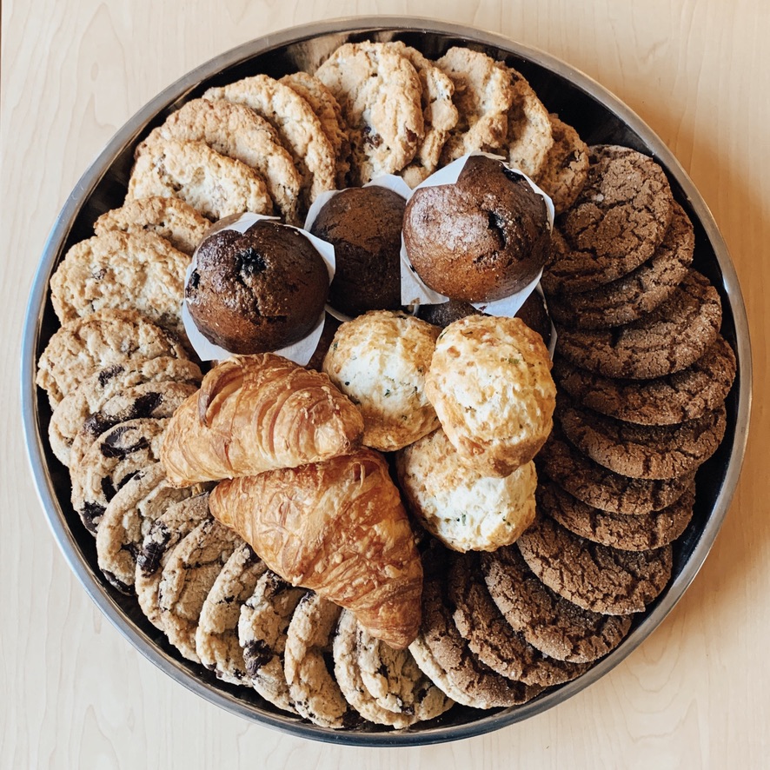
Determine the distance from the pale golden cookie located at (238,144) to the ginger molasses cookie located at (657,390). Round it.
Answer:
about 28 centimeters
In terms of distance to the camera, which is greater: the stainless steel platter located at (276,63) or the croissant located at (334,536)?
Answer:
the stainless steel platter
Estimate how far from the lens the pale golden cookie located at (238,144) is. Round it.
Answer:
about 60 centimeters
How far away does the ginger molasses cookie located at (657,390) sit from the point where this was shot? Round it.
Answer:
about 59 centimeters
